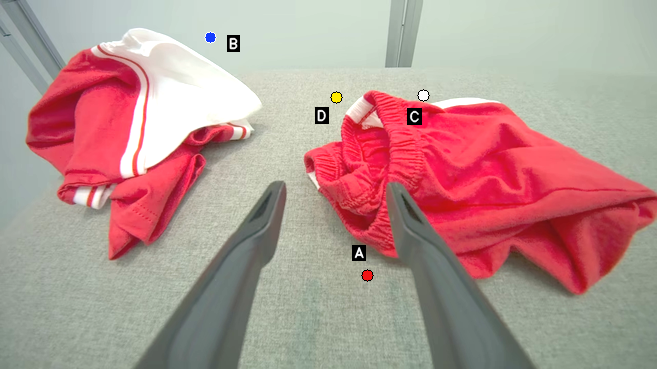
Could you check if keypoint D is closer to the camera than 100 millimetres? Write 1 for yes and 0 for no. 0
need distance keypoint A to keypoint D approx. 214 millimetres
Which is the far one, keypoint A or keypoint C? keypoint C
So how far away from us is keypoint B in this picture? approx. 648 millimetres
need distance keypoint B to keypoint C approx. 614 millimetres
